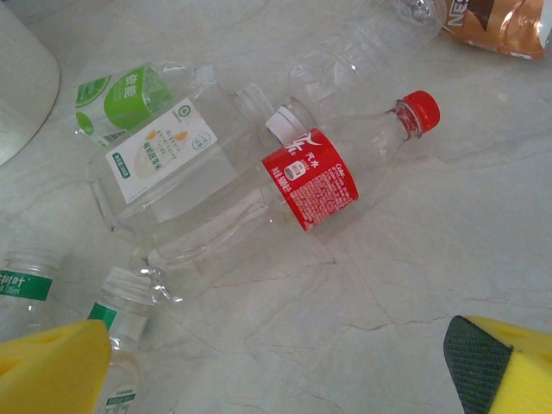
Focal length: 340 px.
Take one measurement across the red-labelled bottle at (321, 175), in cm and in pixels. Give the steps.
True size: about 24.0 cm
Endpoints: (153, 276), (437, 107)
Size in the image = sqrt((437 - 153)^2 + (276 - 107)^2) = 330 px
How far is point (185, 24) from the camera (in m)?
0.415
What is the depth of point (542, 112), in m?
0.255
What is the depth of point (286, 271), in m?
0.261
